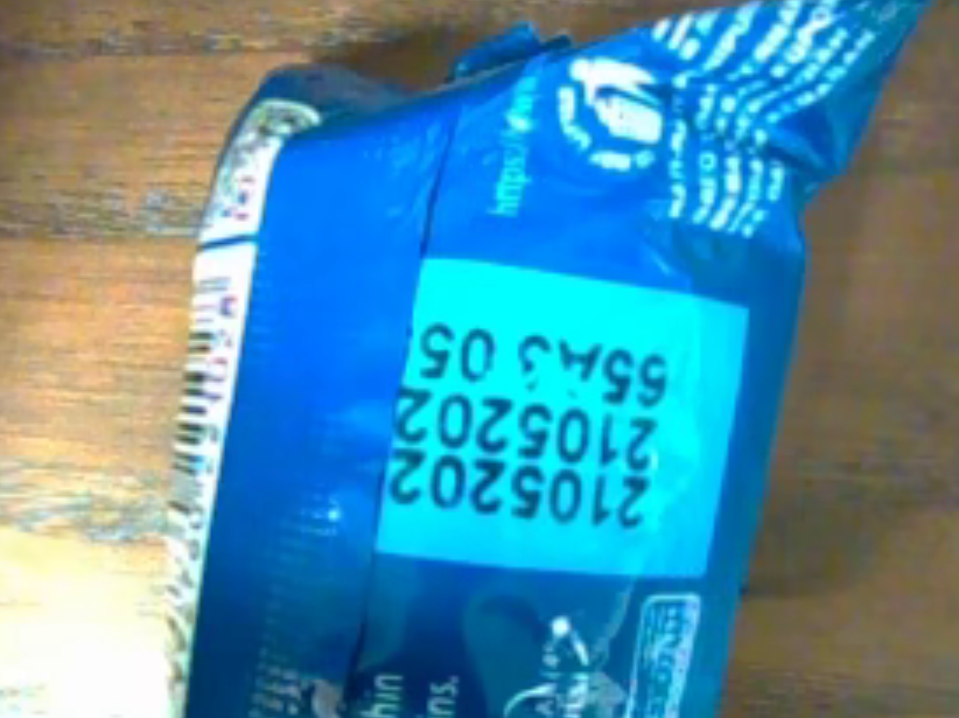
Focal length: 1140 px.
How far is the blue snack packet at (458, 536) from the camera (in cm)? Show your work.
Real size ≈ 3.6 cm
Edge pixels: (179, 460), (736, 612)
Size in pixels = √((736 - 179)² + (612 - 460)²) = 577 px
Depth = focal length × real size / size in pixels = 1140 × 3.6 / 577 = 7.1 cm
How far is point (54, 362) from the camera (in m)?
0.114
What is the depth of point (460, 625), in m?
0.067
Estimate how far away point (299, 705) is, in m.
0.067
